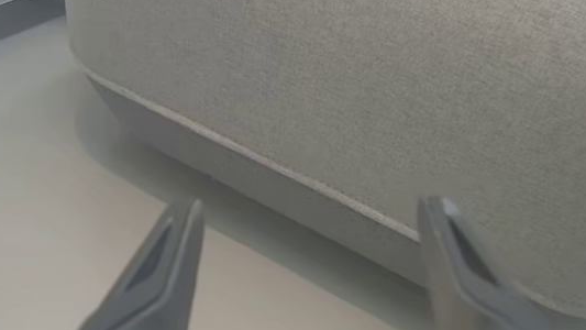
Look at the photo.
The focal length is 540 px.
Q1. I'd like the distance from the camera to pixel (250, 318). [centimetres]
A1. Looks like 45 cm.

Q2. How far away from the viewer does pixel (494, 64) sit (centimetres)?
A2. That's 31 cm.

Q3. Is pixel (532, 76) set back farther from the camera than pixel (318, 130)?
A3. no

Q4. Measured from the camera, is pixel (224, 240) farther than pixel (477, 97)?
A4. yes

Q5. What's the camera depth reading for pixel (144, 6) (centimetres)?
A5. Its depth is about 41 cm.

